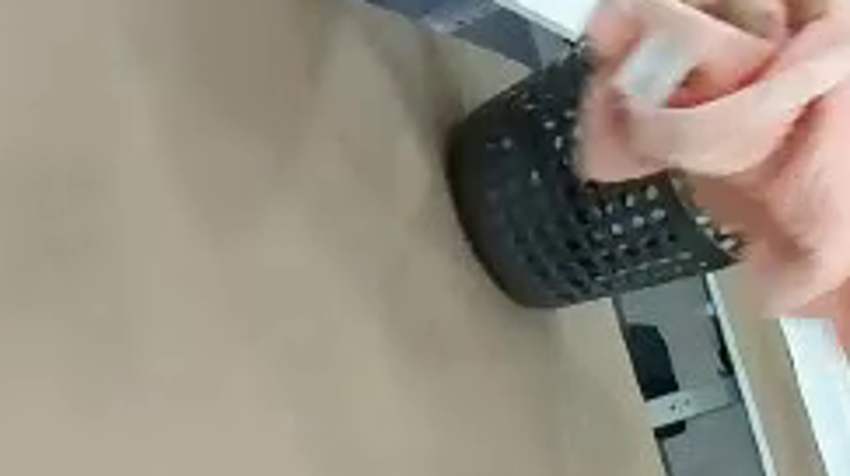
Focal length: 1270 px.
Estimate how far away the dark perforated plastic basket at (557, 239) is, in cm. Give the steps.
True size ≈ 19.7 cm
Edges: (489, 103), (632, 288)
Size in the image = √((632 - 489)² + (288 - 103)²) = 234 px
Depth = focal length · true size / size in the image = 1270 · 19.7 / 234 = 106.9 cm
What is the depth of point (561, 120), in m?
1.01
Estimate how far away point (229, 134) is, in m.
0.80
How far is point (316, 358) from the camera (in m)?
0.81
